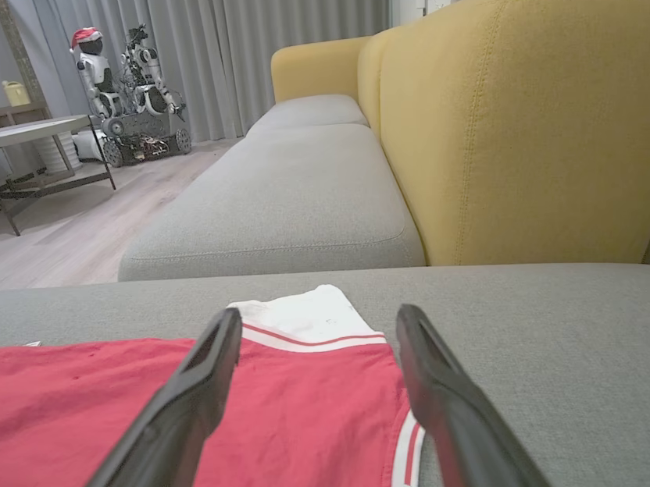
Find the depth of pixel (648,461). (Unit: millimetres) No need to be exact. Write numbers in words. Answer: two hundred twenty millimetres
Find the depth of pixel (280,399). (Unit: millimetres) No need to be exact. Write numbers in words. Answer: two hundred seventy-five millimetres
Find the depth of pixel (133,66). (Unit: millimetres) No need to be exact. Write numbers in words. Answer: three thousand two hundred thirty-nine millimetres
Find the depth of pixel (22,159). (Unit: millimetres) No need to be exact. Write numbers in words. Answer: two thousand eight hundred eighteen millimetres
Find the depth of pixel (224,249). (Unit: millimetres) No need to be exact. Write numbers in words. Answer: six hundred sixty-five millimetres
Find the depth of pixel (60,268). (Unit: millimetres) No need to be exact. Write numbers in words. Answer: one thousand four hundred seventy-four millimetres
So how far away from us is pixel (455,126) in this picture? (Unit: millimetres) No need to be exact. Write numbers in words. Answer: five hundred fifty-eight millimetres
